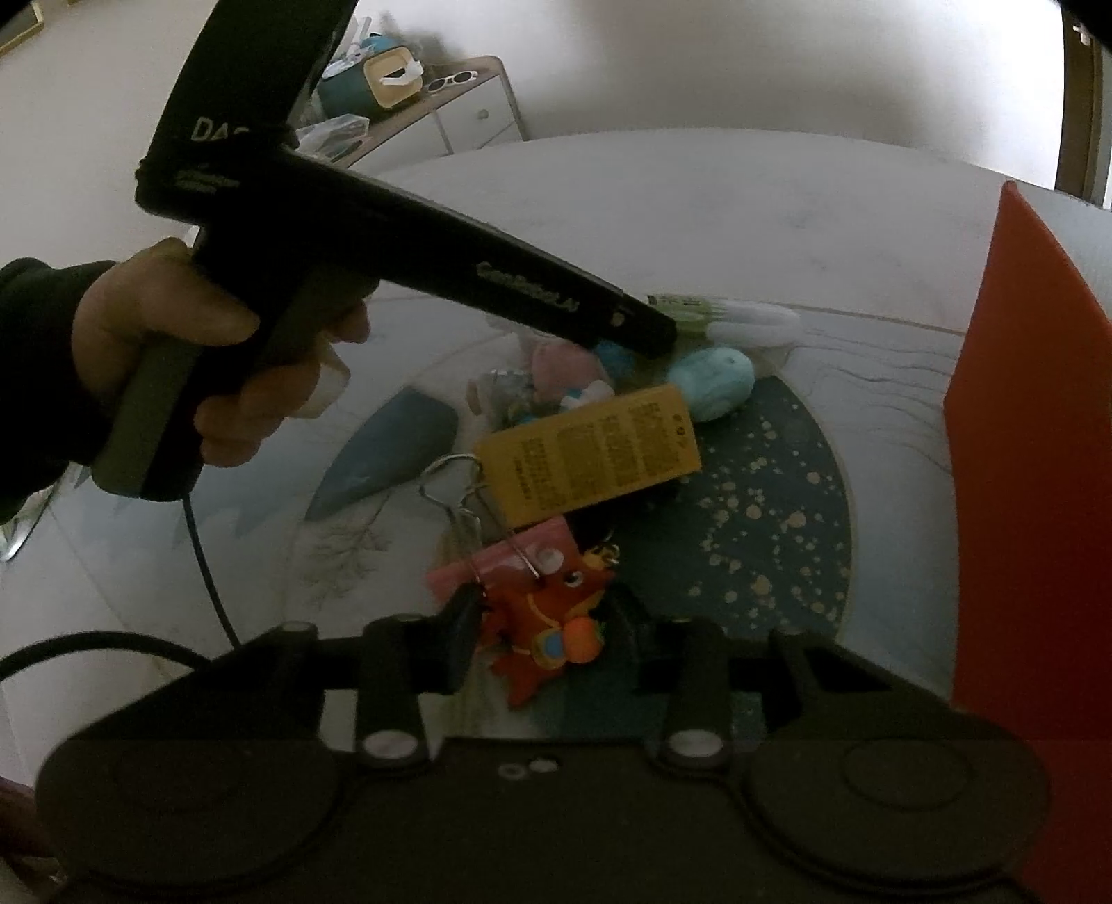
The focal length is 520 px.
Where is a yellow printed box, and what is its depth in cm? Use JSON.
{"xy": [591, 453], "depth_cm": 15.4}
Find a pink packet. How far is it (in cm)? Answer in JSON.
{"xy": [501, 564], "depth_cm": 14.5}
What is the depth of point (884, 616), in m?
0.132
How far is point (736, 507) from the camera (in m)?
0.168
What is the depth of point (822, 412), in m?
0.182
